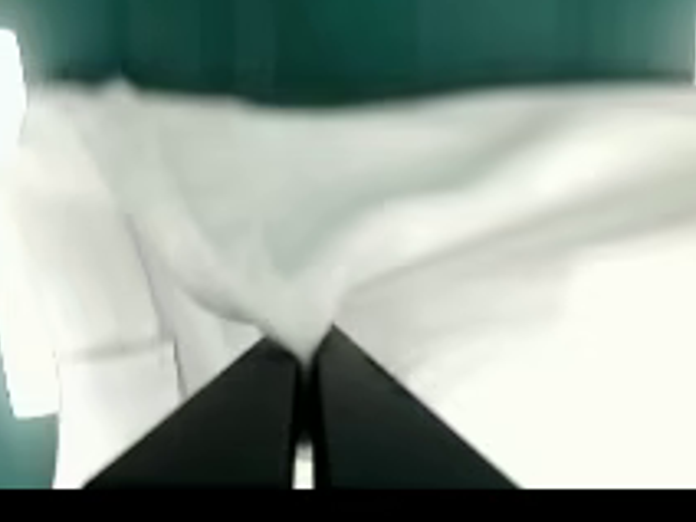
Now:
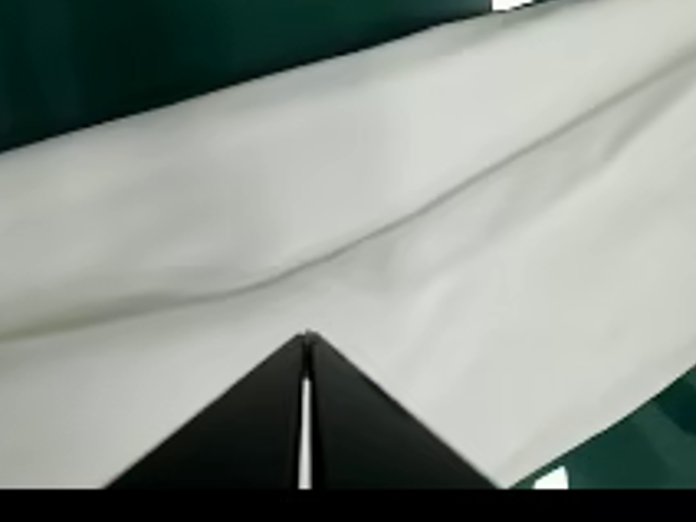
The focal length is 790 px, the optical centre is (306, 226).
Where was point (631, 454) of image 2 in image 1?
out of view
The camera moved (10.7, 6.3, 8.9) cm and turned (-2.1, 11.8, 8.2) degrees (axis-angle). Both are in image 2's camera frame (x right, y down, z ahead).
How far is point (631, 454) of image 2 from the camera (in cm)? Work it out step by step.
Match in image 1: out of view, so can't triangulate
Depth by eye ≈ 39.9 cm
